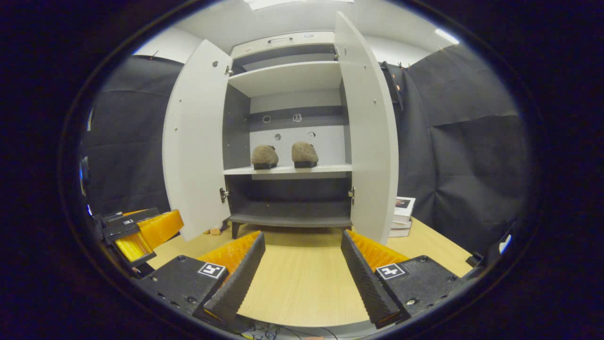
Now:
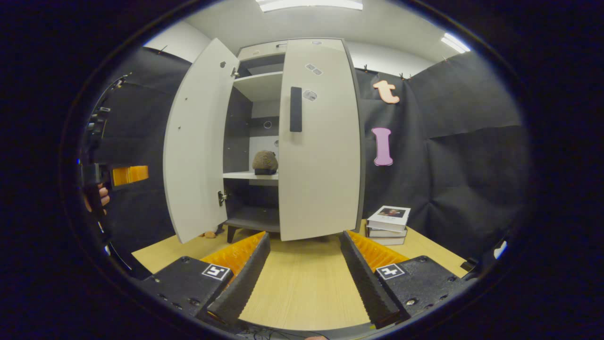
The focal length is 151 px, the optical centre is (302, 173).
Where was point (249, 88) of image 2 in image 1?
[245, 84]
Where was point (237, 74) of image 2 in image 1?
[231, 72]
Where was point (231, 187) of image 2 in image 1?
[233, 183]
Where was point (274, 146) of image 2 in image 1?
[274, 139]
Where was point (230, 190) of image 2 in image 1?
[232, 186]
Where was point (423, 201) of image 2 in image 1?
[428, 191]
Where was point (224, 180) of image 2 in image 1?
[226, 177]
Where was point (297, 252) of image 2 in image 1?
[300, 246]
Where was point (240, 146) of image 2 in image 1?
[240, 142]
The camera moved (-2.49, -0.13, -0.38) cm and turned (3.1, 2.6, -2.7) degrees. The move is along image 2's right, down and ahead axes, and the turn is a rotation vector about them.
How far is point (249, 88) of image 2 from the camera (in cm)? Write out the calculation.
Match in image 1: (245, 84)
Lens distortion: too large to triangulate
Estimated depth ≈ 56.3 cm
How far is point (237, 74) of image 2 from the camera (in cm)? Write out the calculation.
Match in image 1: (231, 72)
Lens distortion: too large to triangulate
Estimated depth ≈ 47.5 cm
